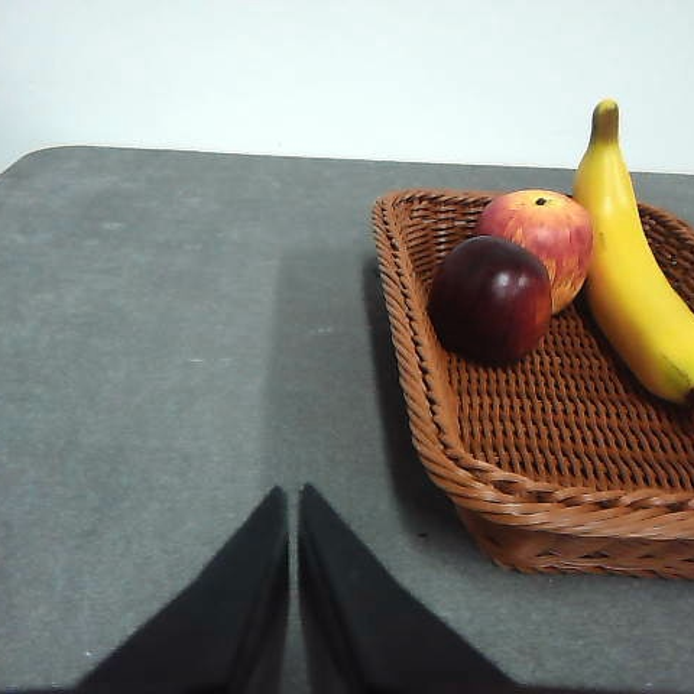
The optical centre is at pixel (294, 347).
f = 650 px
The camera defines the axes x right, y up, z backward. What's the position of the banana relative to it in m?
0.180, 0.015, -0.338
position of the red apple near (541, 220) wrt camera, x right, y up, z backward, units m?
0.137, 0.071, -0.366
